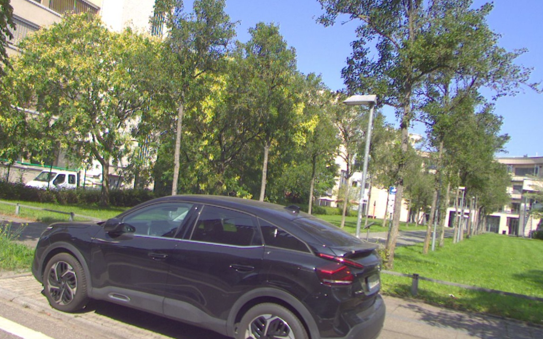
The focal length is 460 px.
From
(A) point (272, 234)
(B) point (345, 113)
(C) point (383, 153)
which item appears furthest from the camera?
(C) point (383, 153)

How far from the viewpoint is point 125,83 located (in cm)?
1780

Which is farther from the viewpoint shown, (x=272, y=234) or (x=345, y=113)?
(x=345, y=113)

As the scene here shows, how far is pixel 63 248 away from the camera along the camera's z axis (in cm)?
517

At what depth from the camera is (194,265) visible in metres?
4.40

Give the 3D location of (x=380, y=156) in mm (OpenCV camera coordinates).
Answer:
(8893, -1003, 40075)

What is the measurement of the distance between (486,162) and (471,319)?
27069 mm

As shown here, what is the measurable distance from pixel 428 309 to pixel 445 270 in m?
5.22

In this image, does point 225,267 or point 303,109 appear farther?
point 303,109

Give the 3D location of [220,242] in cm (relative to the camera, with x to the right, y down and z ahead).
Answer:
(-53, 71, 465)

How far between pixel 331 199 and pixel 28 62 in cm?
6109

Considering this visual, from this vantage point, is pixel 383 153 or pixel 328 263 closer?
pixel 328 263

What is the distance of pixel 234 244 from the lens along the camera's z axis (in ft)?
14.6

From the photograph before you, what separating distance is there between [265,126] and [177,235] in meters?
15.2

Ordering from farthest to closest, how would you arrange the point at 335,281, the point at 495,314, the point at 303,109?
the point at 303,109 → the point at 495,314 → the point at 335,281

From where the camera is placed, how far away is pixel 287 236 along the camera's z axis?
4411mm

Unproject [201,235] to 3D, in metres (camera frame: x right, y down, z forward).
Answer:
(-0.71, 0.63, 4.58)

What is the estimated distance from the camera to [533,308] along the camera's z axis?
8.52m

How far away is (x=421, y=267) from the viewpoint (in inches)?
499

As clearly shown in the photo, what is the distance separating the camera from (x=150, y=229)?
16.3 ft

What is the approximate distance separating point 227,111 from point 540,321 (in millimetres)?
14066

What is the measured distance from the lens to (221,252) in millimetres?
4431

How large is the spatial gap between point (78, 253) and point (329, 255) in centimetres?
292
